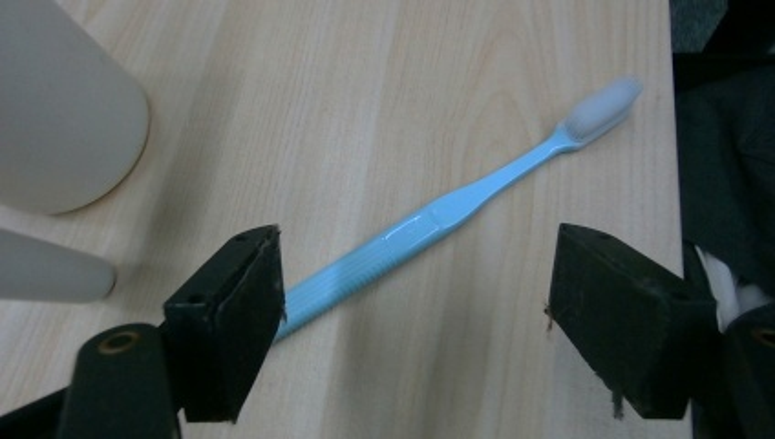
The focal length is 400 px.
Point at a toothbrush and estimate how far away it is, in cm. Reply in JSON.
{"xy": [598, 114], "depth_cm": 13.0}
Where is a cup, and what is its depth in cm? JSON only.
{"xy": [74, 105], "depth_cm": 12.9}
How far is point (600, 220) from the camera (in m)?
0.136
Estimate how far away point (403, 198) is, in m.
0.145
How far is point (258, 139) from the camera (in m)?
0.159
